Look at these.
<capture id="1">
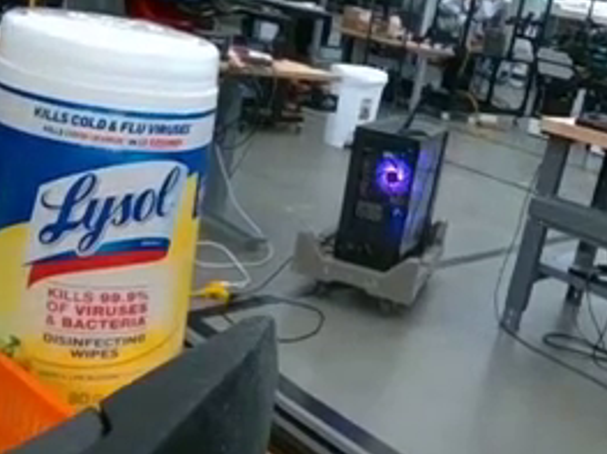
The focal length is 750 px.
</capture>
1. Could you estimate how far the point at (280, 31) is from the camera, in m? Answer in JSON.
{"result_m": 4.45}
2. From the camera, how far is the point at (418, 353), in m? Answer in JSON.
{"result_m": 2.31}
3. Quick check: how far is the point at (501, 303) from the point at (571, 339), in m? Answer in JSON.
{"result_m": 0.30}
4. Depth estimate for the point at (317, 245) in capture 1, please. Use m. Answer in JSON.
{"result_m": 2.69}
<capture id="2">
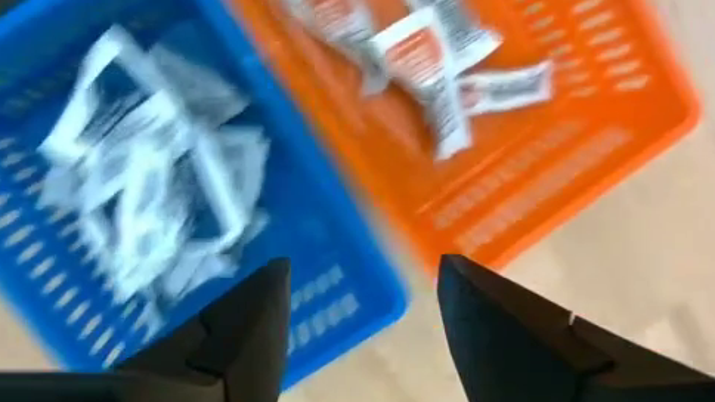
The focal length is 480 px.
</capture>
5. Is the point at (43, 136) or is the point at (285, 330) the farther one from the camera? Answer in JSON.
{"result": "point at (43, 136)"}
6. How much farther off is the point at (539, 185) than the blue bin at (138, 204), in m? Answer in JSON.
{"result_m": 0.03}
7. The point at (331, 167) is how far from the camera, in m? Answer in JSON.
{"result_m": 0.16}
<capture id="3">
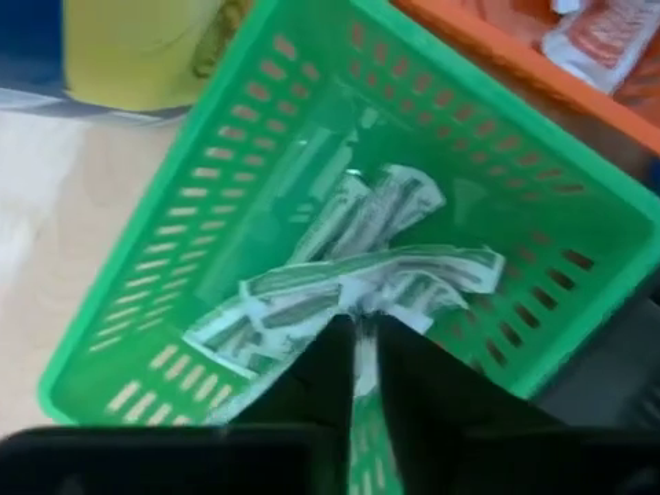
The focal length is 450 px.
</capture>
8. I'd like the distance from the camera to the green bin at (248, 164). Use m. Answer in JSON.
{"result_m": 0.15}
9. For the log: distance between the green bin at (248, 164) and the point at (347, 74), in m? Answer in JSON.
{"result_m": 0.04}
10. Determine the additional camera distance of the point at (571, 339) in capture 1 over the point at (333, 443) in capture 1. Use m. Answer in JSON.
{"result_m": 2.15}
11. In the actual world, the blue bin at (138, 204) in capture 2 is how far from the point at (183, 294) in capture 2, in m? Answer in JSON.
{"result_m": 0.05}
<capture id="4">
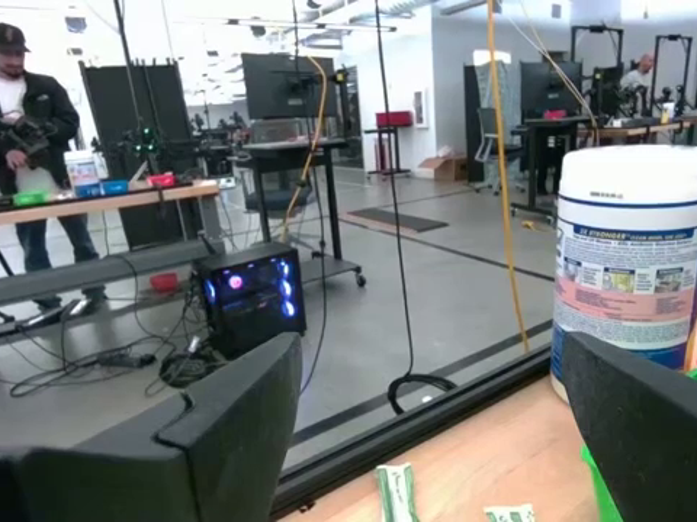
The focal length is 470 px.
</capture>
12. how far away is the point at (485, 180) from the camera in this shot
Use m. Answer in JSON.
{"result_m": 4.90}
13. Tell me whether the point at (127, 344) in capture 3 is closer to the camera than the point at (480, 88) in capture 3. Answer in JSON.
{"result": false}
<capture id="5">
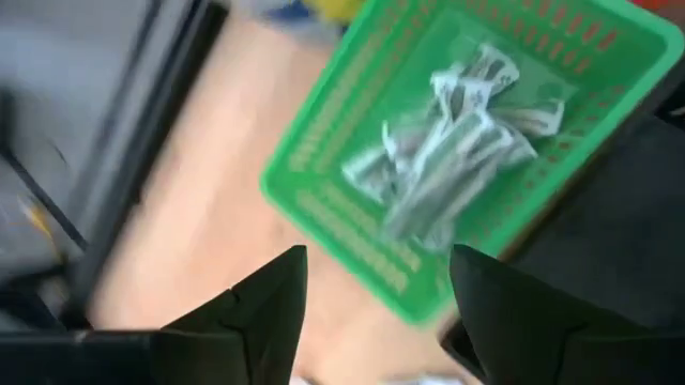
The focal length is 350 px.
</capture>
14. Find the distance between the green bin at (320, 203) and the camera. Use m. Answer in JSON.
{"result_m": 0.20}
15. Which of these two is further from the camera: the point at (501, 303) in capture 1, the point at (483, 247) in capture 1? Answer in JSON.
{"result": "point at (483, 247) in capture 1"}
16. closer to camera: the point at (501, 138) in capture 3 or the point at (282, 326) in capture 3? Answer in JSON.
{"result": "point at (501, 138) in capture 3"}
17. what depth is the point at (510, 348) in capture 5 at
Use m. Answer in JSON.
{"result_m": 0.07}
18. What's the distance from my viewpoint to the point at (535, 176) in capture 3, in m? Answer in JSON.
{"result_m": 0.13}
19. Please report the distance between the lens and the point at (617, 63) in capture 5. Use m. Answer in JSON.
{"result_m": 0.14}
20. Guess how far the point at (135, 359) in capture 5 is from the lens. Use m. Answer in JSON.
{"result_m": 0.04}
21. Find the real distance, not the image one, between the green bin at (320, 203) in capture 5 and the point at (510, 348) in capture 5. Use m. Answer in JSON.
{"result_m": 0.14}
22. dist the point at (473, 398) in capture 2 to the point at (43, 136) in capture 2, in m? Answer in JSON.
{"result_m": 0.19}
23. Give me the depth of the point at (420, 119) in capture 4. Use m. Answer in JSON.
{"result_m": 5.28}
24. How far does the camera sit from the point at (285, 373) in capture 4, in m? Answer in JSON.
{"result_m": 0.09}
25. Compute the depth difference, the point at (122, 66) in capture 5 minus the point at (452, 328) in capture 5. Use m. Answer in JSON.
{"result_m": 0.12}
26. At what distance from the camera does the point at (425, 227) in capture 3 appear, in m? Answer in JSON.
{"result_m": 0.16}
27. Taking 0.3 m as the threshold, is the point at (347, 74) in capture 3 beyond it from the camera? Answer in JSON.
{"result": false}
